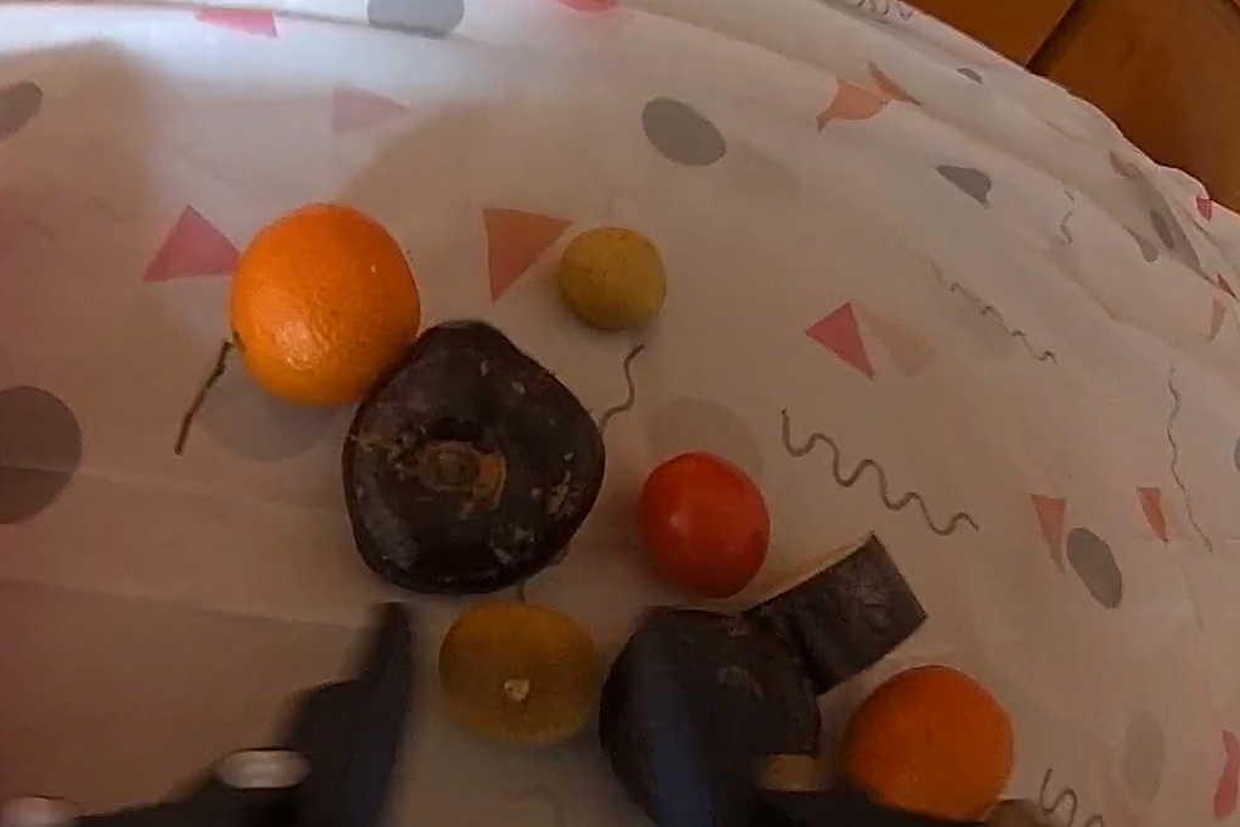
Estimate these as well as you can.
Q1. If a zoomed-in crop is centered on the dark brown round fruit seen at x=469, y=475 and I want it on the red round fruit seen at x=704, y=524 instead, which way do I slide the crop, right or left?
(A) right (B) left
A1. (A)

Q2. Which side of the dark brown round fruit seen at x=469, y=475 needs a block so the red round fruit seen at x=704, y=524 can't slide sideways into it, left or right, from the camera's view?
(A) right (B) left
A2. (A)

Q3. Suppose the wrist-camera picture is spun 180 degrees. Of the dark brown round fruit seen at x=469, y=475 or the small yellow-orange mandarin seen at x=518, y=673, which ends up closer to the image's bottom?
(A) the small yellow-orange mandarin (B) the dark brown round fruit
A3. (B)

